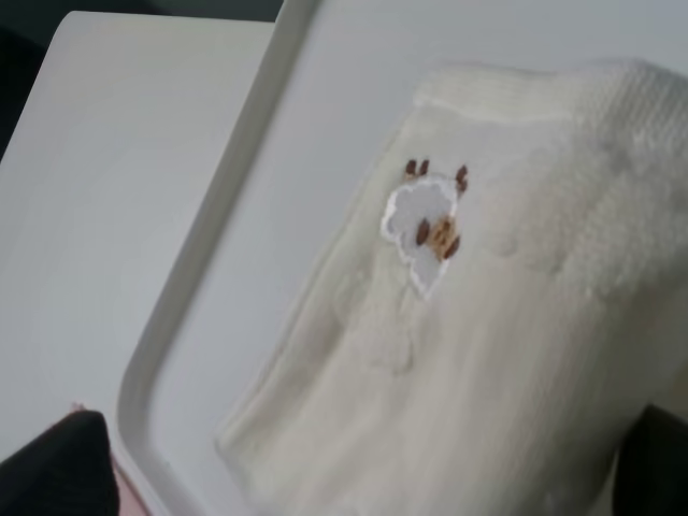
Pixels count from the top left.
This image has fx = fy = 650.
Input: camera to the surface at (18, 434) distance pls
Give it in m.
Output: 0.416 m
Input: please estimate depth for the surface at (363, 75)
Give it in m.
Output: 0.273 m
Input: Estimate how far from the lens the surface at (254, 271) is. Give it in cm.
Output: 29.3 cm
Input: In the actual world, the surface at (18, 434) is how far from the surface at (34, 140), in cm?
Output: 22.0 cm
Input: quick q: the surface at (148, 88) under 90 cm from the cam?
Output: yep
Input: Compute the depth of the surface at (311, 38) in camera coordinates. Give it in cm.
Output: 30.1 cm
